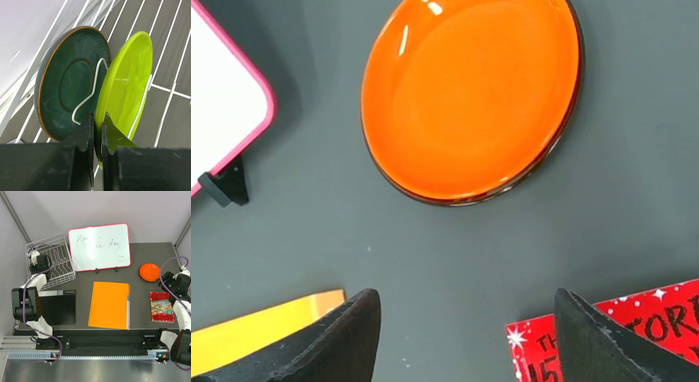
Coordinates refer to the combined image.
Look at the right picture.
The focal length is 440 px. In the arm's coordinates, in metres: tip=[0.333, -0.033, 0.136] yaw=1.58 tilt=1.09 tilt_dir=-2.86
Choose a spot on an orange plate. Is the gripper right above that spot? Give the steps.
Orange plate: pixel (472, 81)
Going straight down, the gripper lands at: (565, 301)
Gap right in the picture ≈ -0.051 m
Gap up in the picture ≈ 0.137 m
Picture right, in the arm's axes = (cos(yaw), sin(yaw)) = (cos(1.58), sin(1.58)) = (-0.009, 1.000)
Picture up, in the arm's axes = (-sin(yaw), cos(yaw)) = (-1.000, -0.009)
Move = gap right * picture right + gap up * picture up = -0.051 * (-0.009, 1.000) + 0.137 * (-1.000, -0.009) = (-0.137, -0.052) m
Goal = tip + move = (0.333, -0.033) + (-0.137, -0.052) = (0.196, -0.085) m
Length of the move = sqrt((-0.137)^2 + (-0.052)^2) = 0.147 m
Lined up (within 0.02 m)? 0.147 >= 0.02, so no
